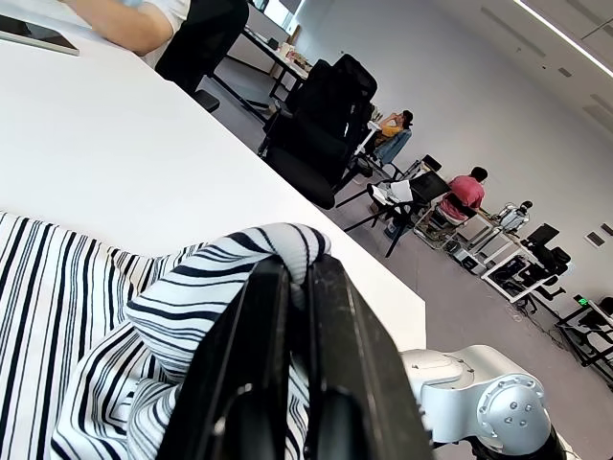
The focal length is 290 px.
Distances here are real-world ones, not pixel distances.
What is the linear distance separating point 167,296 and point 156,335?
27mm

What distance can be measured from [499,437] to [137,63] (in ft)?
2.944

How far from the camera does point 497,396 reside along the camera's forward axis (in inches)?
8.33

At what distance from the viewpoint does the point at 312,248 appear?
0.086 meters

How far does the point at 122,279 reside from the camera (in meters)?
0.268

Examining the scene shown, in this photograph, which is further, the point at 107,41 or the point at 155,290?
the point at 107,41

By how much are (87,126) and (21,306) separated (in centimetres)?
30.6

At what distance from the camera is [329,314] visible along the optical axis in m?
0.064

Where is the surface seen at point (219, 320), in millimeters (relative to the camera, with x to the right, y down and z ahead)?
(-20, 17, 66)

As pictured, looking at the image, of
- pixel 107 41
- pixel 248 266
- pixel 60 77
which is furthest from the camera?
pixel 107 41

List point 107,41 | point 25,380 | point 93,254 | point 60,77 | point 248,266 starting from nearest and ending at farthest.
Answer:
point 248,266, point 25,380, point 93,254, point 60,77, point 107,41

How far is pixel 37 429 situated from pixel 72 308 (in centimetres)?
8.9

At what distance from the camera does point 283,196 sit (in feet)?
2.079

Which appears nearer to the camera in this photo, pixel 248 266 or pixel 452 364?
pixel 248 266

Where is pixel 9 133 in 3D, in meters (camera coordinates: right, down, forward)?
(-0.332, -0.124, 0.314)

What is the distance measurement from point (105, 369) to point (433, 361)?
25.2 cm

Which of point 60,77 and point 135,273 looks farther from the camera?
point 60,77

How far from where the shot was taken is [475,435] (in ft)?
0.729

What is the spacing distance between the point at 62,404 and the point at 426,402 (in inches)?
9.95

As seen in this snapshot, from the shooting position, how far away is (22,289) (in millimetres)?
218

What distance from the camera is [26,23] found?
0.483 meters

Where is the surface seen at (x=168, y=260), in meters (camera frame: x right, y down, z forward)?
(-0.154, 0.016, 0.318)

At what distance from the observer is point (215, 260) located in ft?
0.337
